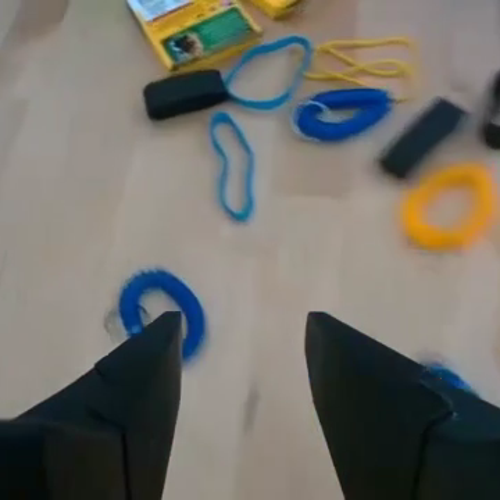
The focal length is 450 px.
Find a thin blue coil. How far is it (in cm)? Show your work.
Location: (220, 118)
Opposite edges: (219, 168), (253, 164)
Size in pixels = √((253 - 219)² + (168 - 164)²) = 34 px
Real size ≈ 2.2 cm
Depth = focal length · real size / size in pixels = 450 · 2.2 / 34 = 29.1 cm
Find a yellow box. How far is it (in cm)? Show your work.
Location: (202, 32)
Opposite edges: (146, 35), (260, 35)
Size in pixels = 260 - 146 = 114 px
Real size ≈ 8.4 cm
Depth = focal length · real size / size in pixels = 450 · 8.4 / 114 = 33.2 cm
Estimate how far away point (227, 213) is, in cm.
27.4
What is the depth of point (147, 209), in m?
0.28
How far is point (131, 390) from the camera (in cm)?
6.6
